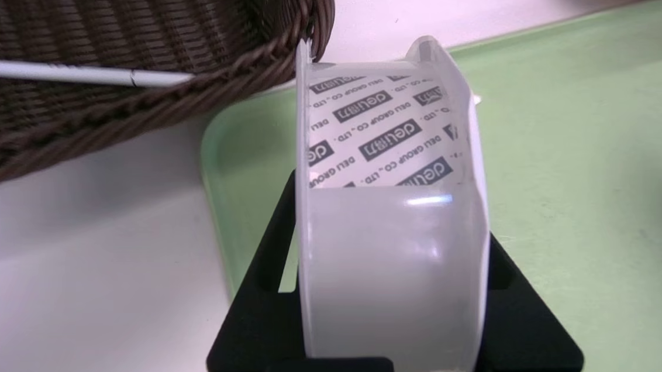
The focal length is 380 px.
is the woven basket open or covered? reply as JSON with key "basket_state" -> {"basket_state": "open"}
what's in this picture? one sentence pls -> A black gripper has a whitish translucent plastic item with a deli-branded label between its fingers, over a light green tray next to a brown woven basket with a thin white stick across it.
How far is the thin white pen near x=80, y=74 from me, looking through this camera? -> Approximately 0.249 m
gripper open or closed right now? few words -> Partly open, around an object
